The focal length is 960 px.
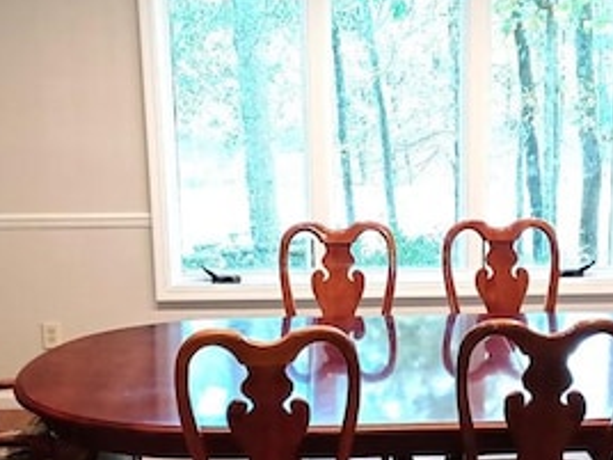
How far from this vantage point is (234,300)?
418 centimetres

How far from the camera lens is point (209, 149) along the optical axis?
4.20m

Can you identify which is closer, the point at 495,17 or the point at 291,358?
the point at 291,358

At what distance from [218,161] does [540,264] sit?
4.90 feet

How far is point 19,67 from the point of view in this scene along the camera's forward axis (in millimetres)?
4044

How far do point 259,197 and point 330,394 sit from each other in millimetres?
2031

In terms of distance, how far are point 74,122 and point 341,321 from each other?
5.49ft

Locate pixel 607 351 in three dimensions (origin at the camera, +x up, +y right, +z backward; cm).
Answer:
(-33, 81, -255)

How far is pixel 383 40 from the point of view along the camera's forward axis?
13.4 feet

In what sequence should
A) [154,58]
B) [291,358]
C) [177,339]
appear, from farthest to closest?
[154,58] → [177,339] → [291,358]

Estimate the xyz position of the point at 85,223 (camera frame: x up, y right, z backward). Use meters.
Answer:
(0.03, -0.93, -4.15)

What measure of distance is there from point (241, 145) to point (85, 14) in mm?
815

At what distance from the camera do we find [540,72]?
4.11 m

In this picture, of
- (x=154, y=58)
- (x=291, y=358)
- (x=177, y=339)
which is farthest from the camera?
(x=154, y=58)

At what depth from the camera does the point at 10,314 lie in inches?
166

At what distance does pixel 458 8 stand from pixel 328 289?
1.57 meters

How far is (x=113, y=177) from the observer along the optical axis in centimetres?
413

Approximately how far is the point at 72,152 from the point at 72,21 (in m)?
0.53

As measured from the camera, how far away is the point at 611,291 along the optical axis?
4.15m

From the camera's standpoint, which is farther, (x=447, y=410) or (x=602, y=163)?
(x=602, y=163)

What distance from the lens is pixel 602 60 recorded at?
13.5ft

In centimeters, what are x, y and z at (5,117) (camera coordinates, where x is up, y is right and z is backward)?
(46, -124, -408)

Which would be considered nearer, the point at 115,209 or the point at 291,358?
the point at 291,358
